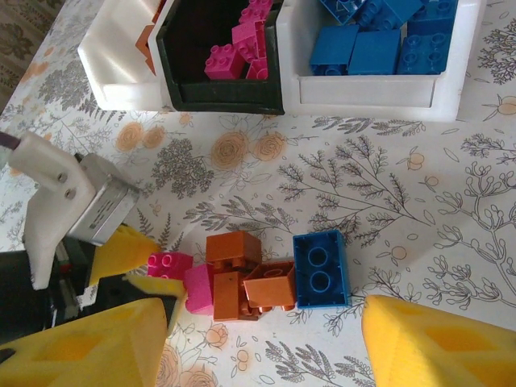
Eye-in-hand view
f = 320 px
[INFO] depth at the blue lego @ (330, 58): 24.7 centimetres
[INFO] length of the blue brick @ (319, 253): 4.8 centimetres
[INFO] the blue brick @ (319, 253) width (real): 3.3 centimetres
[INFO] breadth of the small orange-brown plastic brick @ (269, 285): 3.2 centimetres
